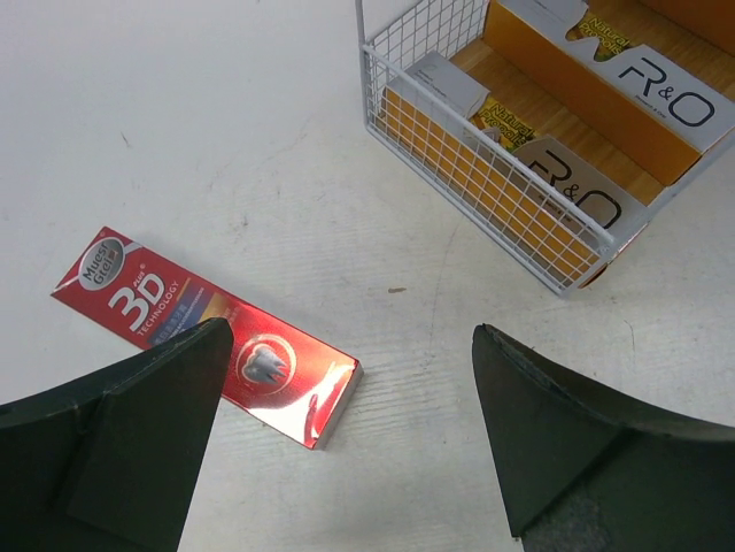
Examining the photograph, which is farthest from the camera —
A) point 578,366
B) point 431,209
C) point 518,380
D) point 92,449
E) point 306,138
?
point 306,138

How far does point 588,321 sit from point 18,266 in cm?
41.0

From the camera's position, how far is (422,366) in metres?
0.294

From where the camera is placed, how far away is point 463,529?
0.260 meters

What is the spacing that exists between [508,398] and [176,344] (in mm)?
86

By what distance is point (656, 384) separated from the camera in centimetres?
28.2

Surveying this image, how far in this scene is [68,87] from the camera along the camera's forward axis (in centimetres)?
39.0

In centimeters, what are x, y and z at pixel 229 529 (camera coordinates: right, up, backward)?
(-8.1, -14.8, -26.6)

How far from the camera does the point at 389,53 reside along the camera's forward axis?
377 millimetres

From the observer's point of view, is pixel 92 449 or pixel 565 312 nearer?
pixel 92 449

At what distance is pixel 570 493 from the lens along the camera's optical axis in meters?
0.081

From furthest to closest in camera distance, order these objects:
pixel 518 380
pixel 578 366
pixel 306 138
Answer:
pixel 306 138, pixel 578 366, pixel 518 380

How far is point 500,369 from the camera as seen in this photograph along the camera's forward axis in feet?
0.398

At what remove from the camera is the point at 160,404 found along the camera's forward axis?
0.099 metres

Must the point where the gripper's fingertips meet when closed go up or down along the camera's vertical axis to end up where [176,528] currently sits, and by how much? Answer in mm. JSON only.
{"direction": "down", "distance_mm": 44}

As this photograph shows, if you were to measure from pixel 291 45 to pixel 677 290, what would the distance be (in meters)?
0.360

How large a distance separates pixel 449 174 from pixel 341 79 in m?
0.138

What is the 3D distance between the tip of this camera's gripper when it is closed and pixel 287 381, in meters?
0.119

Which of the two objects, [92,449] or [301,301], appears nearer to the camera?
[92,449]

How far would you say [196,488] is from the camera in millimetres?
275

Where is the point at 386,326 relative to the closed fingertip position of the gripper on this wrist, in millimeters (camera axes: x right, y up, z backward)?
(19, -13, -155)

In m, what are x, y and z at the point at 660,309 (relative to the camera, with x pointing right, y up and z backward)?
(0.197, -0.019, -0.298)

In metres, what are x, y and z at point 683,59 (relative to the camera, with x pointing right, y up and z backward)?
(0.250, 0.174, -0.350)

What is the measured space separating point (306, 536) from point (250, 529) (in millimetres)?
33

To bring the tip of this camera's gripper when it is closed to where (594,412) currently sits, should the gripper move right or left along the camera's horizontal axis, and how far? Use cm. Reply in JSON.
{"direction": "right", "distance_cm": 4.5}

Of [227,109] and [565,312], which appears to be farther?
[227,109]

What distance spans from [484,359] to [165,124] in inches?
13.54
